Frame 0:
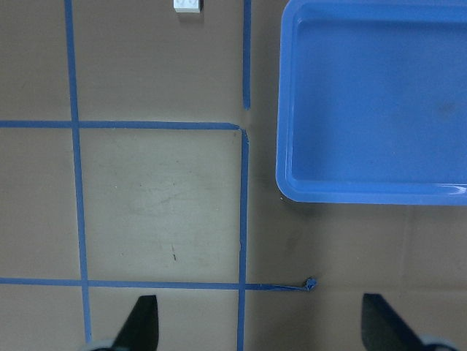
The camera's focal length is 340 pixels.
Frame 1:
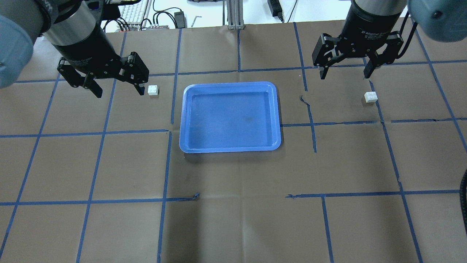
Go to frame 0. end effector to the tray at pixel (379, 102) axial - 32.5 centimetres
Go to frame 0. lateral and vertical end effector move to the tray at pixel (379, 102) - right: 18.4 centimetres and up: 12.4 centimetres
